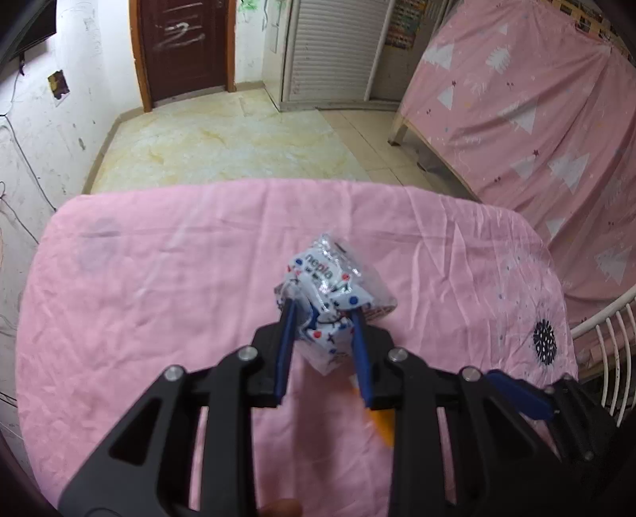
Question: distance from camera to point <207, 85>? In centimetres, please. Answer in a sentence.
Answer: From the viewpoint of this photo, point <207, 85> is 170.1 cm away.

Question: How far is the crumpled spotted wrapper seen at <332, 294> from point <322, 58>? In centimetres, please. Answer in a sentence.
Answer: In the real scene, the crumpled spotted wrapper seen at <332, 294> and point <322, 58> are separated by 190.5 cm, point to point.

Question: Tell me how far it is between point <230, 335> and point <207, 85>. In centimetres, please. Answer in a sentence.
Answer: The segment joining point <230, 335> and point <207, 85> has a length of 245.1 cm.

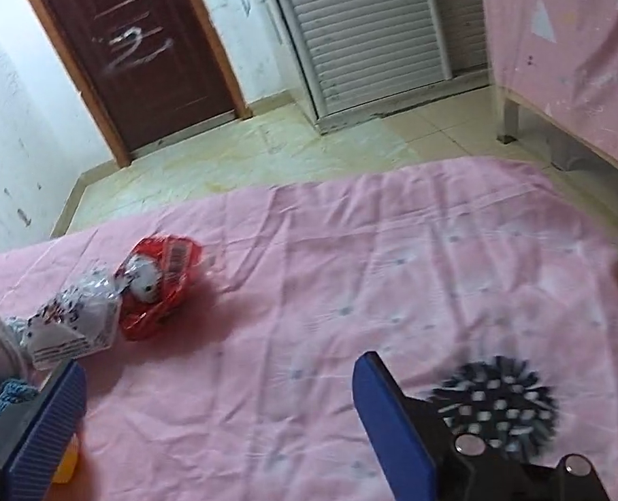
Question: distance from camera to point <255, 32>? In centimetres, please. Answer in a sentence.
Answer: From the viewpoint of this photo, point <255, 32> is 219.5 cm away.

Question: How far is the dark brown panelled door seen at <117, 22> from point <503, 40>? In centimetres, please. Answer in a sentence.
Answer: In the real scene, the dark brown panelled door seen at <117, 22> and point <503, 40> are separated by 200.6 cm, point to point.

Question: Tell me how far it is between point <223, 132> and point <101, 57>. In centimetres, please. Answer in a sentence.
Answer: The segment joining point <223, 132> and point <101, 57> has a length of 88.7 cm.

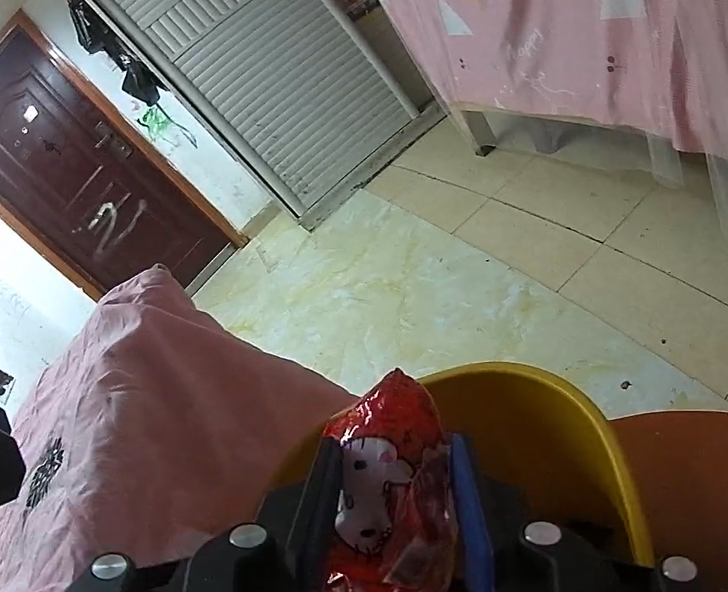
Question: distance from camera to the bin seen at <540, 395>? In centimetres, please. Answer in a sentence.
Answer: From the viewpoint of this photo, the bin seen at <540, 395> is 20.6 cm away.

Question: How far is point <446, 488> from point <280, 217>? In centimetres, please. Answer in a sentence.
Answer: In the real scene, point <446, 488> and point <280, 217> are separated by 258.0 cm, point to point.

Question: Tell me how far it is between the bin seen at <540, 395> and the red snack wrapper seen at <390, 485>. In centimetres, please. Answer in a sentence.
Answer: The segment joining the bin seen at <540, 395> and the red snack wrapper seen at <390, 485> has a length of 12.6 cm.

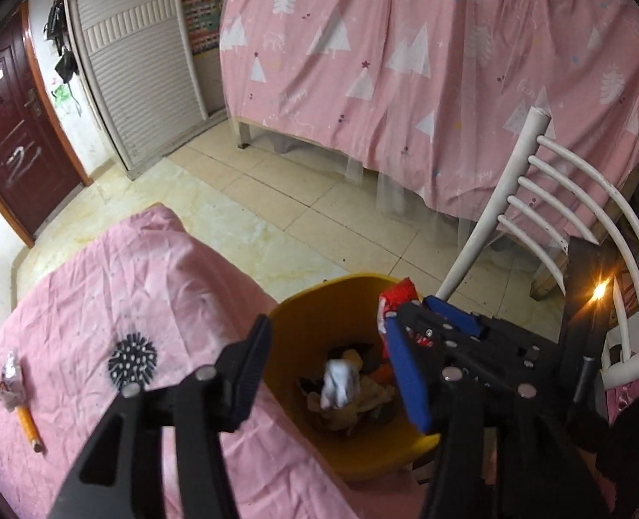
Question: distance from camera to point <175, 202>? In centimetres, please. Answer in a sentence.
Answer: From the viewpoint of this photo, point <175, 202> is 138.0 cm away.

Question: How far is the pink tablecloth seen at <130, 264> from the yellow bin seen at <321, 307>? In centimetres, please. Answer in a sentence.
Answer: In the real scene, the pink tablecloth seen at <130, 264> and the yellow bin seen at <321, 307> are separated by 23.6 cm, point to point.

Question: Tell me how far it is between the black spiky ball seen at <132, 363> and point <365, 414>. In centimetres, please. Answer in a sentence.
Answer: The segment joining the black spiky ball seen at <132, 363> and point <365, 414> has a length of 37.6 cm.

